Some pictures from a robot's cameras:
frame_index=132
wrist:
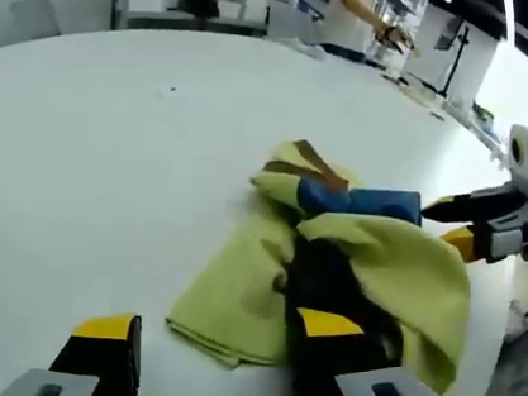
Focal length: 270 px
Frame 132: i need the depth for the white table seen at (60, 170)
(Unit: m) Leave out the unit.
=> 0.199
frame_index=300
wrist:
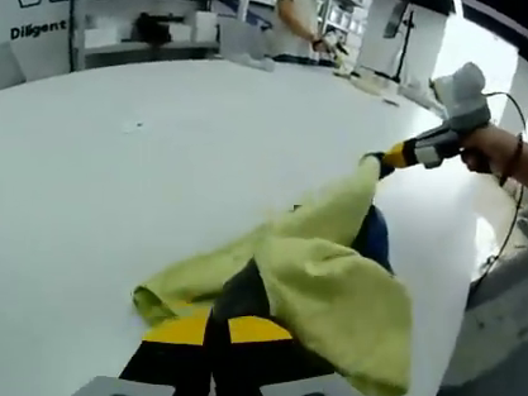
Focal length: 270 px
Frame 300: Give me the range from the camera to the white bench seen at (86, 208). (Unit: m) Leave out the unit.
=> 0.257
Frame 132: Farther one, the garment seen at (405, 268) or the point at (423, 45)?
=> point at (423, 45)
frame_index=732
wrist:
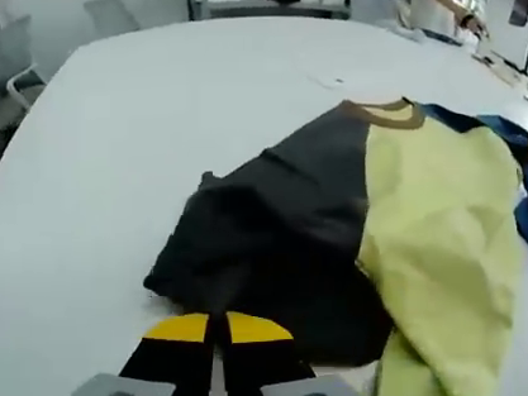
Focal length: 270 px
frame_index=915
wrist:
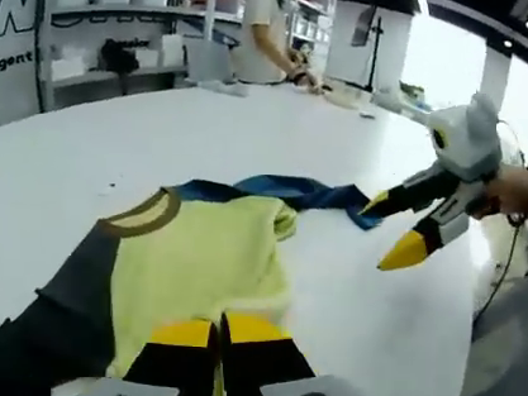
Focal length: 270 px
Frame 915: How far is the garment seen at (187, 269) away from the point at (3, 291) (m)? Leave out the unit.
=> 0.229
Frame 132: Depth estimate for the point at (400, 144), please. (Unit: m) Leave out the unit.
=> 0.519
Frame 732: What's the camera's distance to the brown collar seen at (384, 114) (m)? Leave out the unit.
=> 0.298
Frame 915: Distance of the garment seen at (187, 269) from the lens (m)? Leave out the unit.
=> 0.286
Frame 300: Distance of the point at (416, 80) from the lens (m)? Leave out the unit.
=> 2.936
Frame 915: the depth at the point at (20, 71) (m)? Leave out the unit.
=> 1.351
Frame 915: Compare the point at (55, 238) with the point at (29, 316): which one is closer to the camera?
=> point at (29, 316)
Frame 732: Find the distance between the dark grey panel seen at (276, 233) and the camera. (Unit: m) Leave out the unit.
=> 0.153
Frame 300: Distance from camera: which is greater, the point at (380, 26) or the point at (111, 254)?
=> point at (380, 26)
